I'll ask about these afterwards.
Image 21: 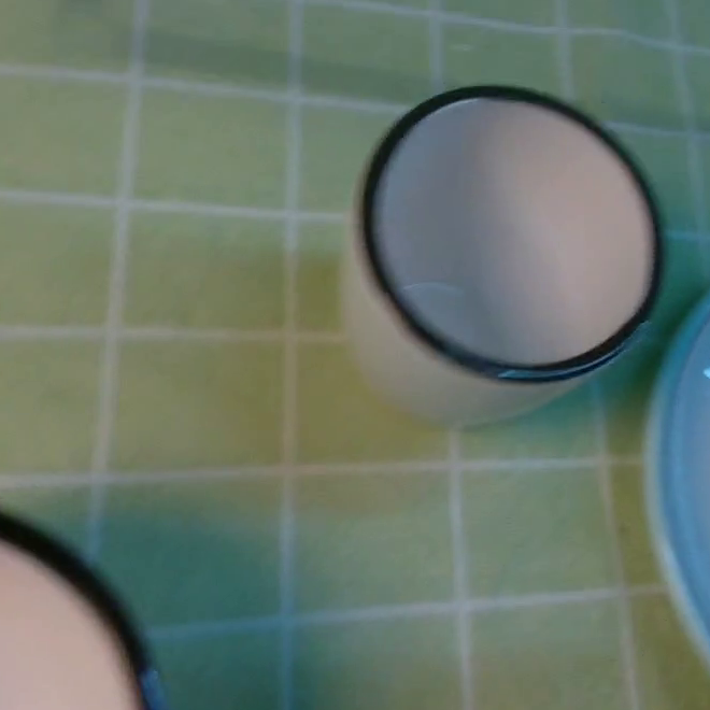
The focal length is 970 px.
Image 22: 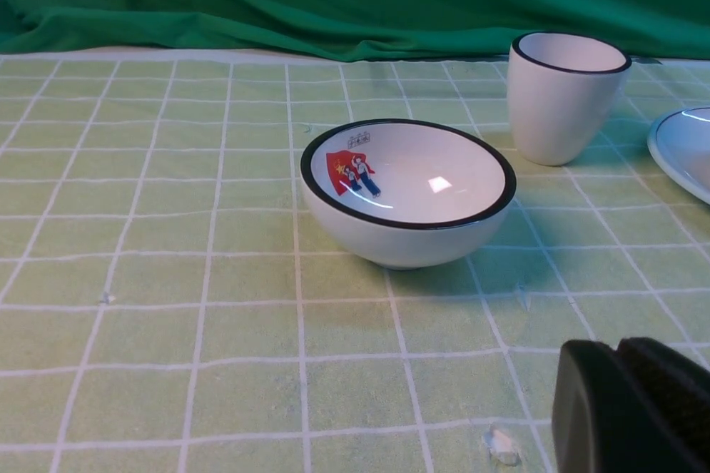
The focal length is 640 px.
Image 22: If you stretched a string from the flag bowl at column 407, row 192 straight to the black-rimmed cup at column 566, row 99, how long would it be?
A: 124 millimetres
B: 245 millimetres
A: 124 millimetres

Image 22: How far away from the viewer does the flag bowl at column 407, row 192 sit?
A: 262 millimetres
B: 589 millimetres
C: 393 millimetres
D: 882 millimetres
C: 393 millimetres

